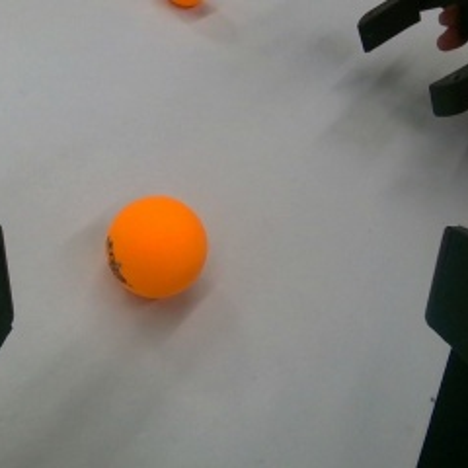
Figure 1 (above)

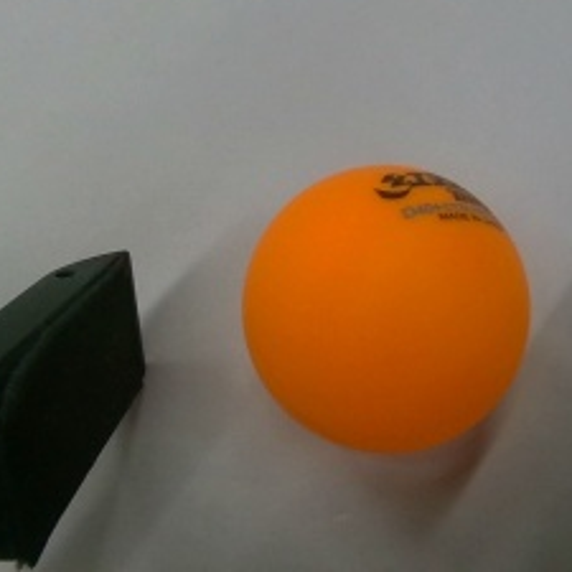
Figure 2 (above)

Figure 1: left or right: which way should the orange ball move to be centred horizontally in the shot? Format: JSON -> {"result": "right"}
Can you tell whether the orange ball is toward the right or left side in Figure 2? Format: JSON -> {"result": "right"}
